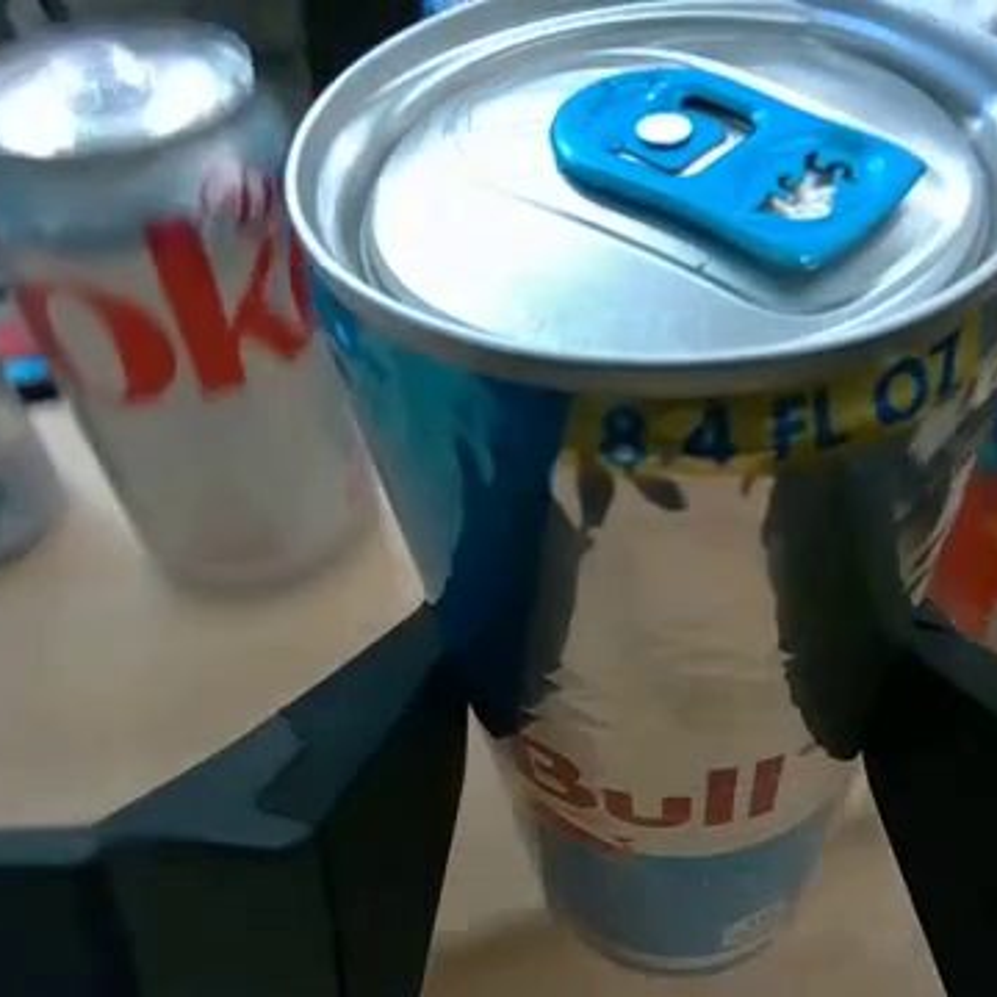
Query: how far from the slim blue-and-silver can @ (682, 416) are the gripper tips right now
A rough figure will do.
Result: 6 cm
